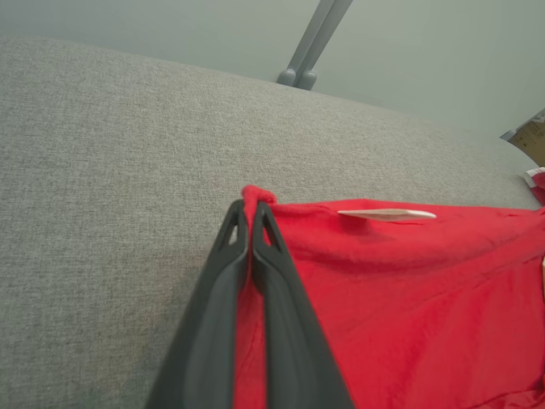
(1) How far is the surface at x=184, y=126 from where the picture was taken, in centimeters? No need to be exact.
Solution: I'd estimate 21 centimeters.
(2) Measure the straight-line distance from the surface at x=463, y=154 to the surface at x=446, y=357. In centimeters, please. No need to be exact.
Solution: ~29 centimeters
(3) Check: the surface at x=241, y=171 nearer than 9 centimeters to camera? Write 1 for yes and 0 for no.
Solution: 0
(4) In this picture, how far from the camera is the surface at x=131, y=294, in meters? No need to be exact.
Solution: 0.13 meters or so.
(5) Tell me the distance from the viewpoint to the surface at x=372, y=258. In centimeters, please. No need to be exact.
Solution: Somewhere near 18 centimeters.
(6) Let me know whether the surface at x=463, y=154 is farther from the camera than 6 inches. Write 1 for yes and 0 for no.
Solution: 1
